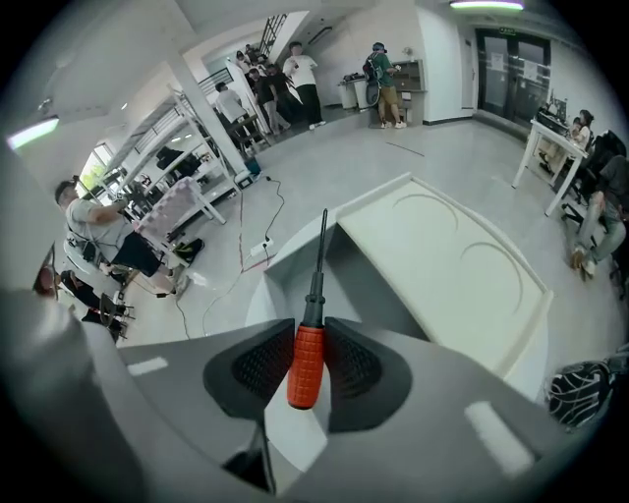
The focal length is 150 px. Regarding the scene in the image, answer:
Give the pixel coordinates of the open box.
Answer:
(295, 262)

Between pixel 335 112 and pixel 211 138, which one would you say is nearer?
pixel 211 138

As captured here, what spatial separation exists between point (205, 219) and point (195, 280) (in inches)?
49.61

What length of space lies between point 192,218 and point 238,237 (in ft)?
6.331

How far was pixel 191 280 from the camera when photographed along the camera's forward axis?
55.05 inches

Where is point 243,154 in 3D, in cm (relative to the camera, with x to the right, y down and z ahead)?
(-140.4, -186.7, 255.9)

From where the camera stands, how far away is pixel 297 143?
2483 millimetres

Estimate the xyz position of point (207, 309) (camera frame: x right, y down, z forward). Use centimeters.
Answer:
(-92.7, 55.1, 109.9)

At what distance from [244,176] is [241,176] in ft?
0.206

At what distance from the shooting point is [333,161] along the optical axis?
186.9 cm

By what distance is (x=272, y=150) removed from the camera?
2.447 m

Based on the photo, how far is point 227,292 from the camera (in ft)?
3.764

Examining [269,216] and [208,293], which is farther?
[269,216]

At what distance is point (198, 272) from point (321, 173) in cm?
190.2

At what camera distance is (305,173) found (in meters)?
1.906

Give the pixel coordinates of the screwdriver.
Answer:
(306, 361)

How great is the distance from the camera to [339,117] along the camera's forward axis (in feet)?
8.062

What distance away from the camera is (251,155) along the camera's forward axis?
8.030 feet

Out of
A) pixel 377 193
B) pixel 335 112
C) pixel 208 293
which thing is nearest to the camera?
pixel 377 193
